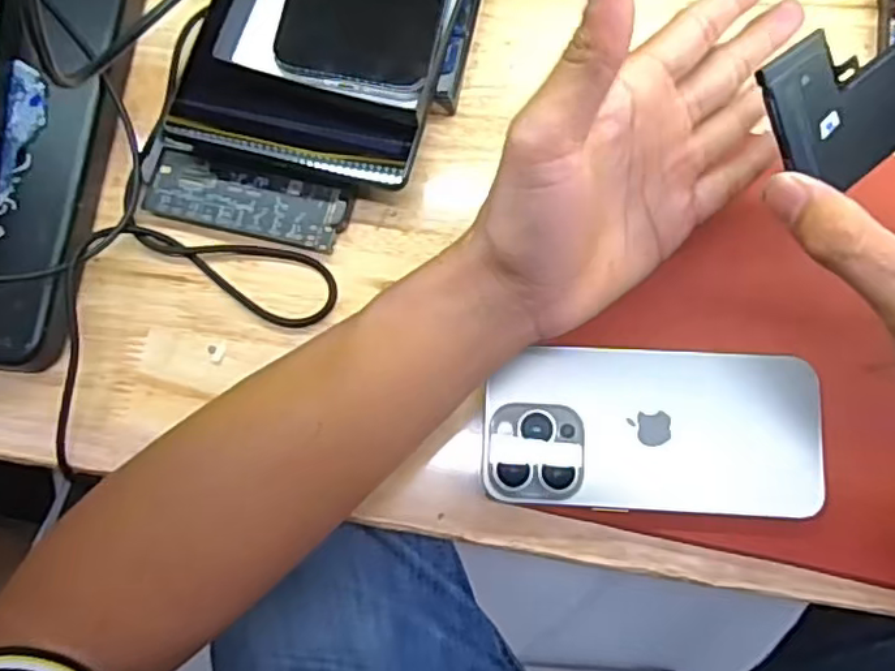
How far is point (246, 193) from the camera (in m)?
0.376
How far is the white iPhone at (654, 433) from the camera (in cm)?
32.8
